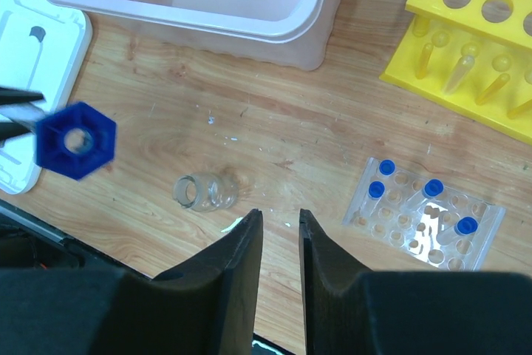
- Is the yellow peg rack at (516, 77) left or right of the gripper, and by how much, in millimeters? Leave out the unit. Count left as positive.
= -223
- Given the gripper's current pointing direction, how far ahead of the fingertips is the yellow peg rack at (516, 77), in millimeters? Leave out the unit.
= 190
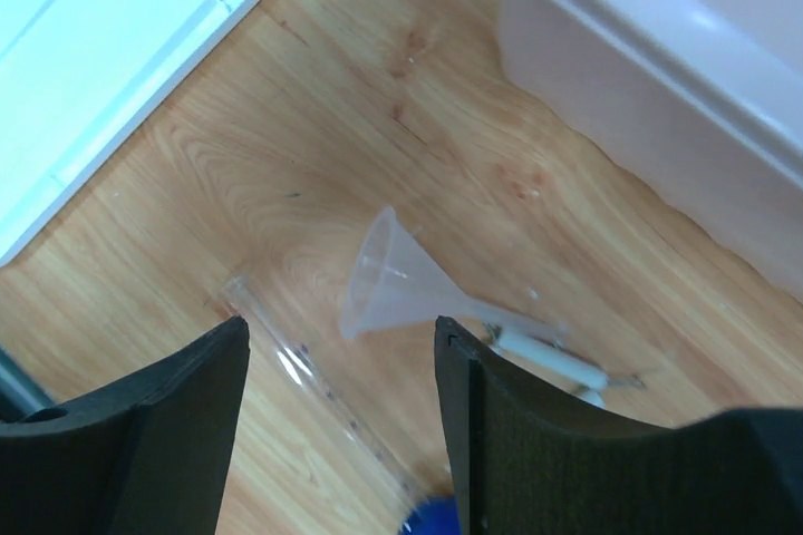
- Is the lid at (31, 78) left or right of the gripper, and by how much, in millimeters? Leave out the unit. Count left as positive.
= 179
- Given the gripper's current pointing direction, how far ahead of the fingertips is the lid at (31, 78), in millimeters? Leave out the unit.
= 170
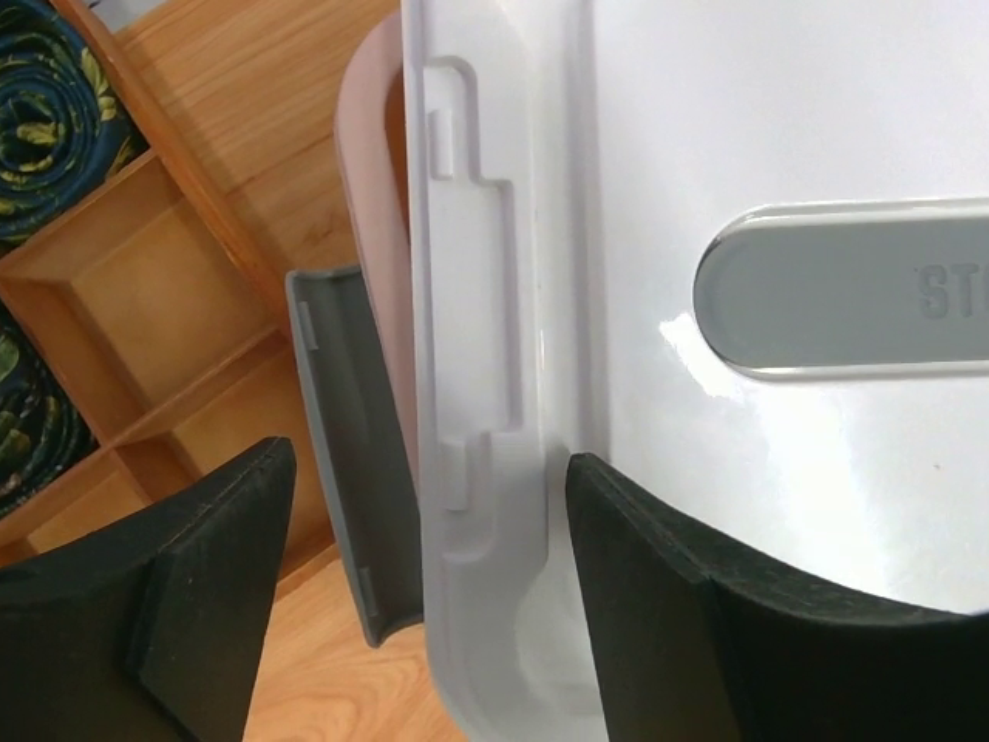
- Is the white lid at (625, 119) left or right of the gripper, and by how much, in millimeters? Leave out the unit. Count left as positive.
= -42
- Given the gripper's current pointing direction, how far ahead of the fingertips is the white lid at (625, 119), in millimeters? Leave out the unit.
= 55
